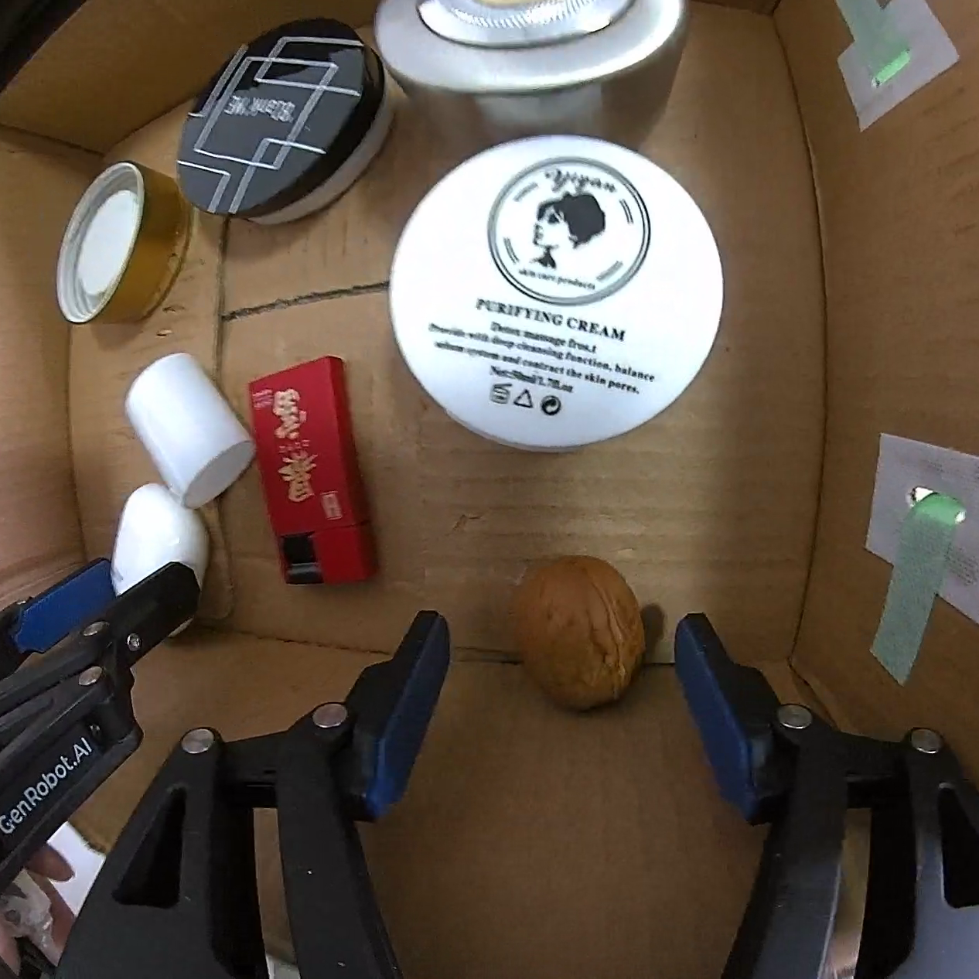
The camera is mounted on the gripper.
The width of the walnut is three centimetres.
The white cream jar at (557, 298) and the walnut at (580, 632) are eight centimetres apart.
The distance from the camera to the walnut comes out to eleven centimetres.
